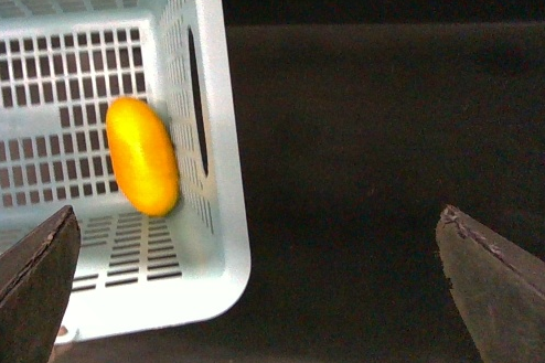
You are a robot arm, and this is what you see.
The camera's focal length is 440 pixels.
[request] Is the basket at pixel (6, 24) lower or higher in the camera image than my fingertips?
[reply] higher
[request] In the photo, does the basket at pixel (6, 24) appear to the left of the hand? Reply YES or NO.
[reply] YES
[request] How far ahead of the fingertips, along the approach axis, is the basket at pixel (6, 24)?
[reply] roughly 13.7 in
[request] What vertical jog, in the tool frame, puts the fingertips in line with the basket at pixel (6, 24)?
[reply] down by 2.7 in
